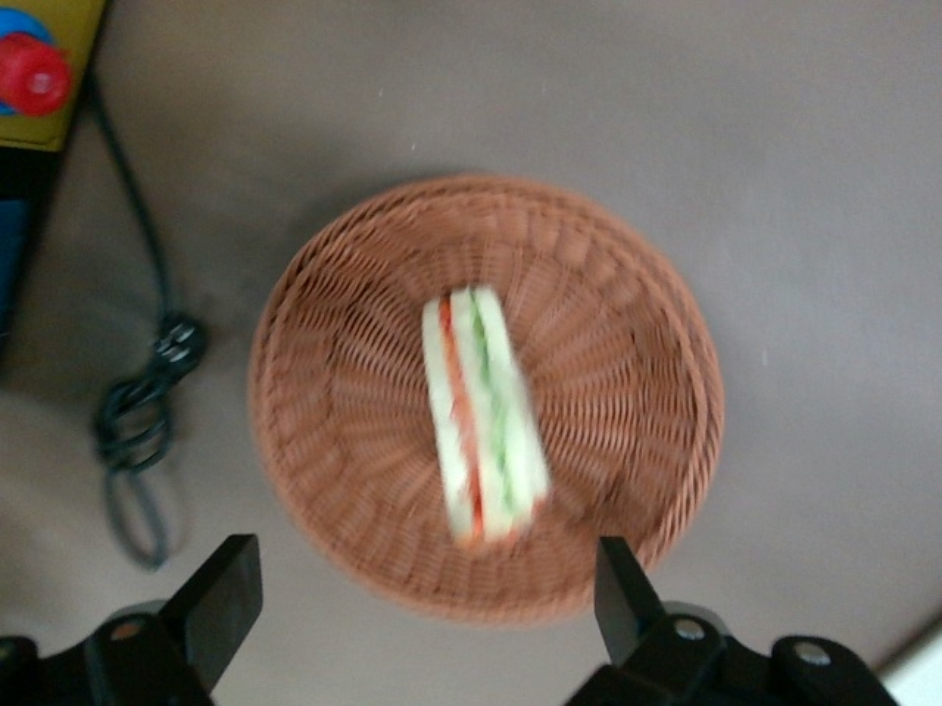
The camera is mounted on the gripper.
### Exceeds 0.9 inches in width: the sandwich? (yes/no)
yes

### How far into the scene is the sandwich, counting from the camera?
12.3 inches

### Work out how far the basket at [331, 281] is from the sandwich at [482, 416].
5.2 inches

